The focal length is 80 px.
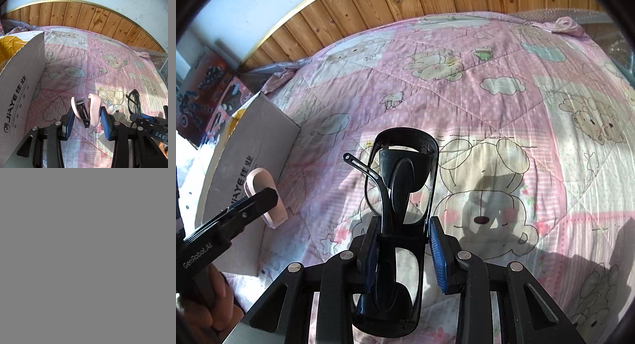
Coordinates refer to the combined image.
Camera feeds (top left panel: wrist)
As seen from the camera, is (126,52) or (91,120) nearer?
(91,120)

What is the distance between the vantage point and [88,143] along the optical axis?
14.2cm

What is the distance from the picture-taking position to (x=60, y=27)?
415 millimetres

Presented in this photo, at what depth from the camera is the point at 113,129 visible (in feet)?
0.208

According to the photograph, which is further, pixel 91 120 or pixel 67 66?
pixel 67 66

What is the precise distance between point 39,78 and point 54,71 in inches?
2.07

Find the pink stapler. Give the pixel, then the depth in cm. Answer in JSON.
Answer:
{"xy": [86, 113], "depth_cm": 10.6}

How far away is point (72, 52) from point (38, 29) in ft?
1.299

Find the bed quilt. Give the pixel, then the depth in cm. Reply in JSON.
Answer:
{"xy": [100, 62], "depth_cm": 31.0}

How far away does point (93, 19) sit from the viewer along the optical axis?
0.387 metres

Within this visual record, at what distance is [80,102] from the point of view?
0.113 m

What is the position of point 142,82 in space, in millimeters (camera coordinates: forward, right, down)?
(321, 292, -8)

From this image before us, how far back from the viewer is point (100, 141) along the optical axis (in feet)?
0.489

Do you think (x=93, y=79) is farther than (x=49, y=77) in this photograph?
Yes

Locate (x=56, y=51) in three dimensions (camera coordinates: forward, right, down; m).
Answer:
(0.285, -0.111, -0.128)

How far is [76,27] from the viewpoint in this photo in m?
0.440

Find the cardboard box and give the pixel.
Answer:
[14,90]

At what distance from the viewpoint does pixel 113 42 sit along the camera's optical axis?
0.489m

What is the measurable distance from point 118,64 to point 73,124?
31.9 cm

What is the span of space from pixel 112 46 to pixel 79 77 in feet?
1.184
